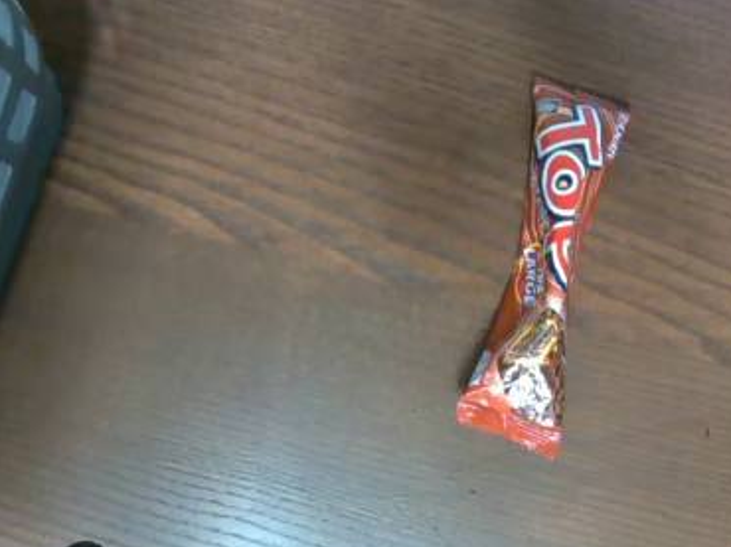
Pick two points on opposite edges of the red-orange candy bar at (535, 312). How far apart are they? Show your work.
Real span ≈ 17.2 cm
Edges: (506, 436), (588, 93)
Span in pixels = √((588 - 506)² + (436 - 93)²) = 353 px
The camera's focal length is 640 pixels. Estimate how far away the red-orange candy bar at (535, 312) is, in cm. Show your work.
Distance = focal length · real span / span in pixels = 640 · 17.2 / 353 = 31.2 cm
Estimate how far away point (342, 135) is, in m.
0.32
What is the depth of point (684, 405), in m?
0.33
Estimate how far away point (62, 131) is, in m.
0.32
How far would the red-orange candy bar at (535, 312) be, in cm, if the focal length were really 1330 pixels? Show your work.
Distance = focal length · real span / span in pixels = 1330 · 17.2 / 353 = 64.8 cm
